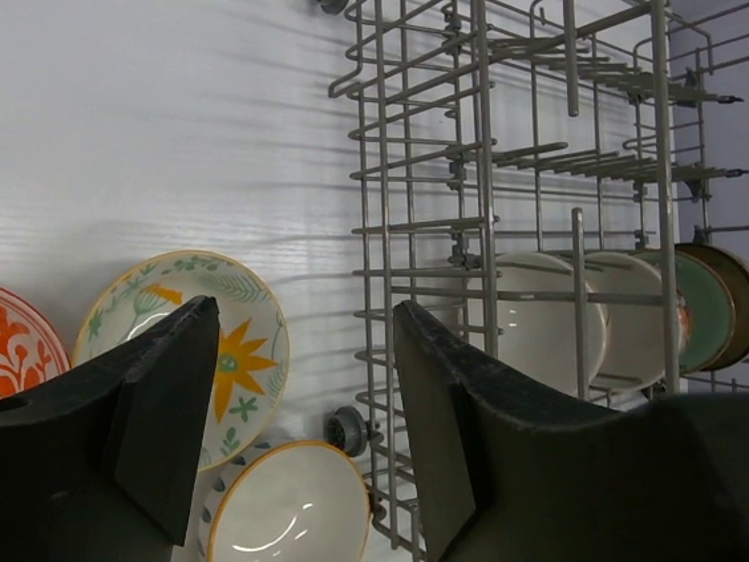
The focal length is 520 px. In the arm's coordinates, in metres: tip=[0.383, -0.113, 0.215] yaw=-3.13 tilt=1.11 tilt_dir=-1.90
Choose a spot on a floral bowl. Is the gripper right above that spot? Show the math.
Floral bowl: pixel (251, 370)
Spot straight below the gripper: (141, 311)
Error right in the picture ≈ 0.064 m
Error up in the picture ≈ -0.037 m
Picture right, in the arm's axes = (cos(yaw), sin(yaw)) = (cos(-3.13), sin(-3.13)) = (-1.000, -0.012)
Picture up, in the arm's axes = (-sin(yaw), cos(yaw)) = (0.012, -1.000)
Move = error right * picture right + error up * picture up = 0.064 * (-1.000, -0.012) + (-0.037) * (0.012, -1.000) = (-0.064, 0.036) m
New position = tip + move = (0.383, -0.113) + (-0.064, 0.036) = (0.319, -0.077) m
Length of the move = sqrt((-0.064)^2 + 0.036^2) = 0.073 m
Lined up (within 0.02 m)? 0.073 >= 0.02, so no
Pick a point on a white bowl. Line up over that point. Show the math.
White bowl: pixel (538, 328)
Spot straight below the gripper: (141, 311)
Error right in the picture ≈ 0.275 m
Error up in the picture ≈ -0.016 m
Picture right, in the arm's axes = (cos(yaw), sin(yaw)) = (cos(-3.13), sin(-3.13)) = (-1.000, -0.012)
Picture up, in the arm's axes = (-sin(yaw), cos(yaw)) = (0.012, -1.000)
Move = error right * picture right + error up * picture up = 0.275 * (-1.000, -0.012) + (-0.016) * (0.012, -1.000) = (-0.275, 0.013) m
New position = tip + move = (0.383, -0.113) + (-0.275, 0.013) = (0.108, -0.100) m
Length of the move = sqrt((-0.275)^2 + 0.013^2) = 0.275 m
Lined up to begin with (within 0.02 m)? 0.275 >= 0.02, so no
